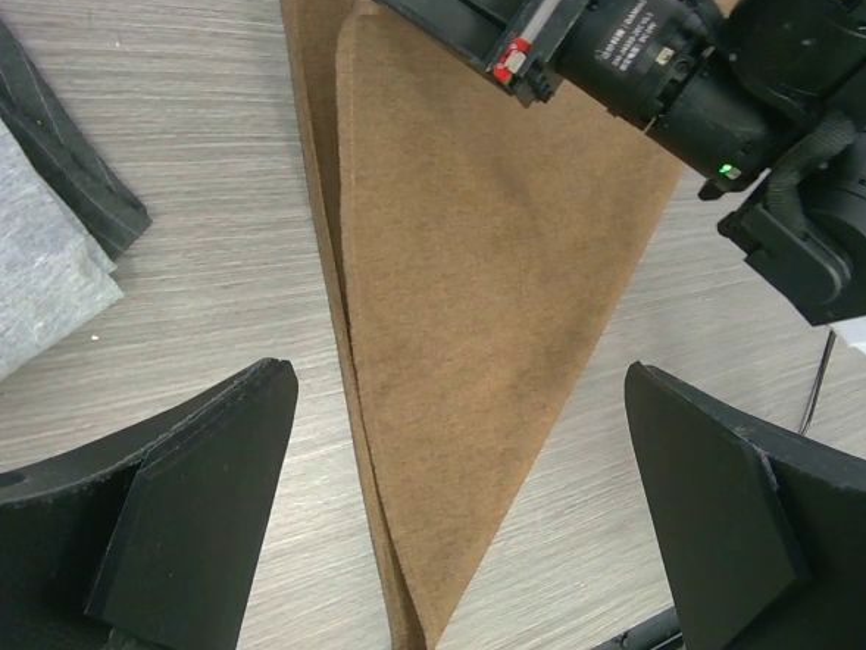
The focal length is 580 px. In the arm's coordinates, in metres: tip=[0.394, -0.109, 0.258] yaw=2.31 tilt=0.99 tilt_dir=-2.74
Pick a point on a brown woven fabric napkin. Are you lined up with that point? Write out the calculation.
Brown woven fabric napkin: pixel (485, 224)
Going straight down, the gripper lands at: (287, 340)
Error right in the picture ≈ 0.141 m
Error up in the picture ≈ 0.083 m
Picture right, in the arm's axes = (cos(yaw), sin(yaw)) = (cos(2.31), sin(2.31)) = (-0.674, 0.739)
Picture up, in the arm's axes = (-sin(yaw), cos(yaw)) = (-0.739, -0.674)
Move = error right · picture right + error up · picture up = 0.141 · (-0.674, 0.739) + 0.083 · (-0.739, -0.674) = (-0.156, 0.048) m
Goal = tip + move = (0.394, -0.109) + (-0.156, 0.048) = (0.238, -0.061) m
Length of the move = √((-0.156)² + 0.048²) = 0.163 m
Lined up (within 0.02 m)? 0.163 ≥ 0.02, so no
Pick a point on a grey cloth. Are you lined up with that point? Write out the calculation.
Grey cloth: pixel (56, 283)
Going straight down, the gripper lands at: (287, 340)
Error right in the picture ≈ -0.115 m
Error up in the picture ≈ 0.031 m
Picture right, in the arm's axes = (cos(yaw), sin(yaw)) = (cos(2.31), sin(2.31)) = (-0.674, 0.739)
Picture up, in the arm's axes = (-sin(yaw), cos(yaw)) = (-0.739, -0.674)
Move = error right · picture right + error up · picture up = -0.115 · (-0.674, 0.739) + 0.031 · (-0.739, -0.674) = (0.055, -0.106) m
Goal = tip + move = (0.394, -0.109) + (0.055, -0.106) = (0.449, -0.215) m
Length of the move = √(0.055² + (-0.106)²) = 0.119 m
Lined up (within 0.02 m)? 0.119 ≥ 0.02, so no
